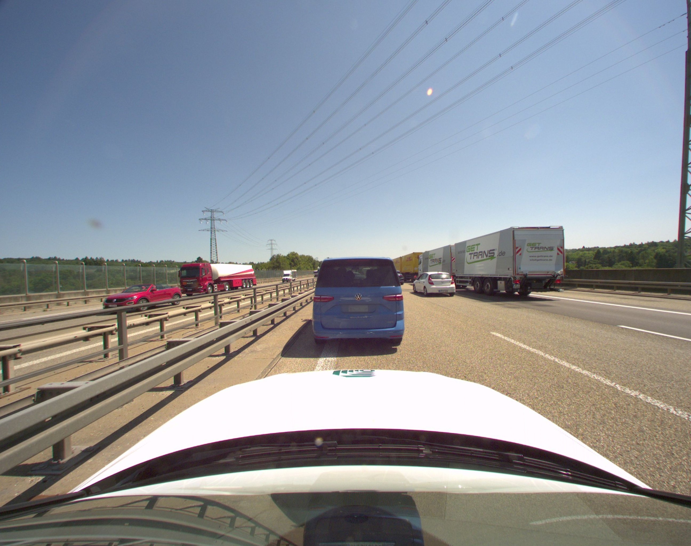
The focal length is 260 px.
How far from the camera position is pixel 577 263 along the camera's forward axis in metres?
12.6

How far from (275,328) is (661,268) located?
67.3 feet

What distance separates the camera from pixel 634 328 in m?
6.71

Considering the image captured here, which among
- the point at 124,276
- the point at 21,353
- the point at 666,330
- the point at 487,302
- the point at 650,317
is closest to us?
the point at 21,353

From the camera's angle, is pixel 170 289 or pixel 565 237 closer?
pixel 565 237

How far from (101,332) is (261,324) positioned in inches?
104

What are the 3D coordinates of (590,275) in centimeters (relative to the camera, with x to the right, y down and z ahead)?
(1714, 27, 1849)

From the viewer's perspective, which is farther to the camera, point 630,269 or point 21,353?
point 630,269

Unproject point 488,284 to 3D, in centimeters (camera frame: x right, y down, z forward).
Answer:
(839, 79, 1569)

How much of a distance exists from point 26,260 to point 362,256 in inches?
1079

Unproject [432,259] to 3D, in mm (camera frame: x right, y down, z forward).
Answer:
(8205, -1145, 25738)

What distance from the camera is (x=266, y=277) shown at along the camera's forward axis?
232 feet

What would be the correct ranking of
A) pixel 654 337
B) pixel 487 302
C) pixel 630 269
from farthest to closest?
pixel 630 269
pixel 487 302
pixel 654 337

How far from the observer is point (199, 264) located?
27.4m

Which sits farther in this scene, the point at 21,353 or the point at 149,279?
the point at 149,279

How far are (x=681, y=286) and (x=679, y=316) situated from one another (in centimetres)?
721

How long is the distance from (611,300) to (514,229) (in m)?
5.35

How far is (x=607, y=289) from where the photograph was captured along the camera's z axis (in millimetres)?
16320

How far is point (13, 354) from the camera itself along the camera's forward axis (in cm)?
340

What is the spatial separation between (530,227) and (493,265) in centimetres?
273

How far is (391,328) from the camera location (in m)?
4.85

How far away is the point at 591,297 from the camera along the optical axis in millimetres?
13378

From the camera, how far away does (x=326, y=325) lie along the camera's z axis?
5.07 m
